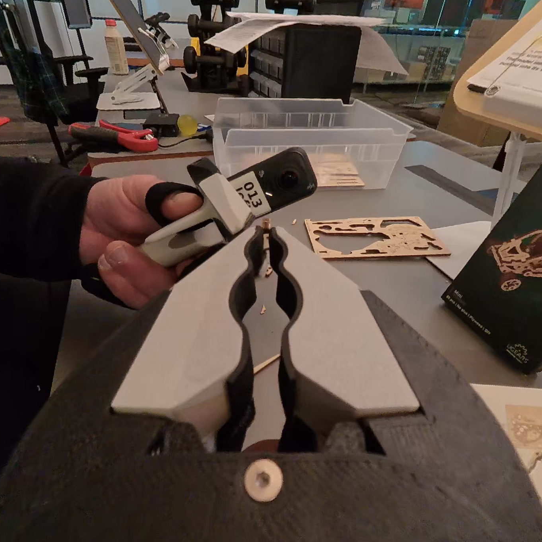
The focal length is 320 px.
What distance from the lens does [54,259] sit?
24.5 centimetres

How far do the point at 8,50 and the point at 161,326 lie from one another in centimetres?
242.5

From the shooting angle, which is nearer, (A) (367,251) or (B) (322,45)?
(A) (367,251)

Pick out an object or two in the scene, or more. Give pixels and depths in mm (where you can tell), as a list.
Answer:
- clear bin [302, 138]
- punched wooden sheet [376, 237]: 423 mm

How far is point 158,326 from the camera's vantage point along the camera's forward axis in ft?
0.271

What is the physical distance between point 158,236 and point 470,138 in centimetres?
366.1

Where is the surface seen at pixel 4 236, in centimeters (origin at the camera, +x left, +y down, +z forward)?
(19.8, -2.6, 23.4)

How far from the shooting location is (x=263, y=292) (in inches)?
12.97

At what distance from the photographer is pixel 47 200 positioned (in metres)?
0.234

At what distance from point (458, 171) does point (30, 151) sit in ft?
9.455

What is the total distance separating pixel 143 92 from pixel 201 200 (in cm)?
104.9

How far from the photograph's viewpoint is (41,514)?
0.049m

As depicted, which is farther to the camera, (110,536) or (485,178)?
(485,178)

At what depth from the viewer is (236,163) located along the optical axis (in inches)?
18.32

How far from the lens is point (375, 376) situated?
0.234ft

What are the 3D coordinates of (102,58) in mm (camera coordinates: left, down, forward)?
(2105, -2675, 3888)

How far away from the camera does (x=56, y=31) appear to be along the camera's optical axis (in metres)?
3.647

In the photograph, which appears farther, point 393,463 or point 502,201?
point 502,201
